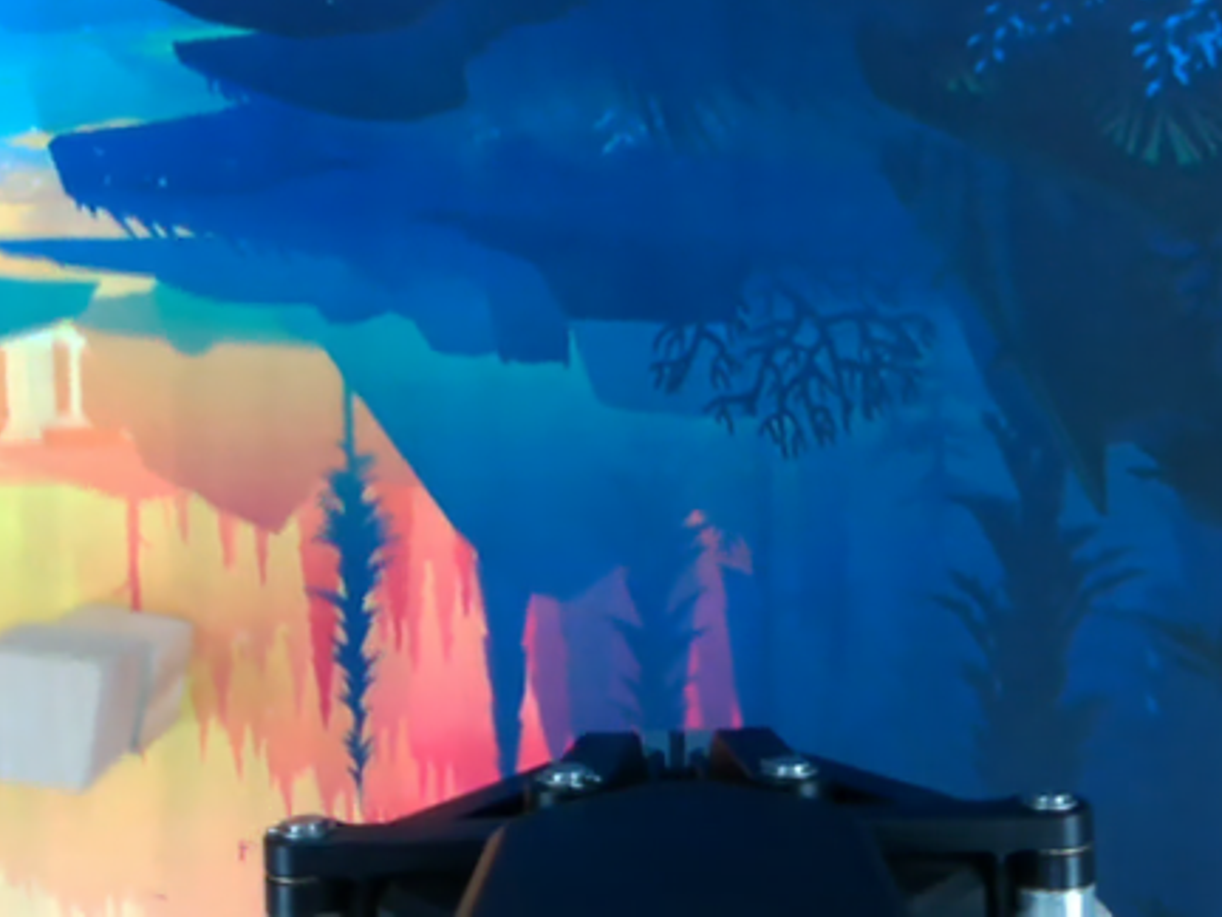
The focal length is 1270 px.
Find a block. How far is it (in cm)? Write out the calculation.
Location: (57, 677)
Edges: (41, 784), (62, 627)
Size in the image = sqrt((62 - 41)**2 + (784 - 627)**2) = 158 px
Physical size ~ 3.7 cm
Depth = focal length * physical size / size in the image = 1270 * 3.7 / 158 = 29.7 cm
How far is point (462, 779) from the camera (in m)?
0.36
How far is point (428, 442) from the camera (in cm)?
35.6
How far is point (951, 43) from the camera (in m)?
0.36
